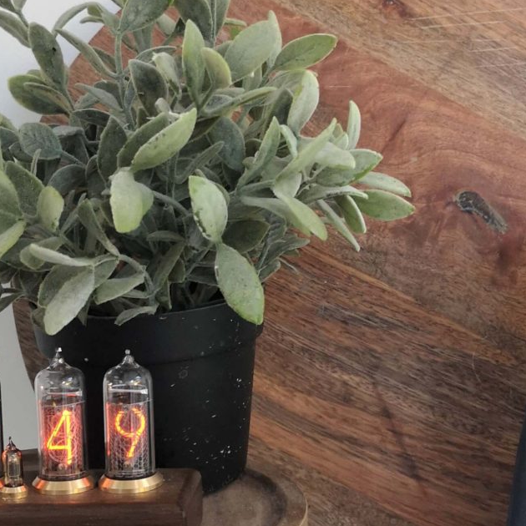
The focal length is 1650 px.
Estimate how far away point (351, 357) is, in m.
0.834
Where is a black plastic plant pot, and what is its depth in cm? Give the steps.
Location: (179, 384)
Endpoints: (35, 326), (249, 427)
Size in the image = √((249 - 35)² + (427 - 326)²) = 237 px
Actual size ≈ 10.1 cm
Distance from the camera = focal length × actual size / size in the image = 1650 × 10.1 / 237 = 70.3 cm
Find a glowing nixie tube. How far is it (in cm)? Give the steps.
Location: (61, 429)
Endpoints: (58, 348), (63, 493)
Size in the image = √((63 - 58)² + (493 - 348)²) = 145 px
Actual size ≈ 6.0 cm
Distance from the camera = focal length × actual size / size in the image = 1650 × 6.0 / 145 = 68.3 cm
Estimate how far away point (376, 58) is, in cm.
82.4
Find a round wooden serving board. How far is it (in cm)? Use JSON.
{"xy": [443, 271], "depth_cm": 83.3}
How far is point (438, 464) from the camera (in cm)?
84.7
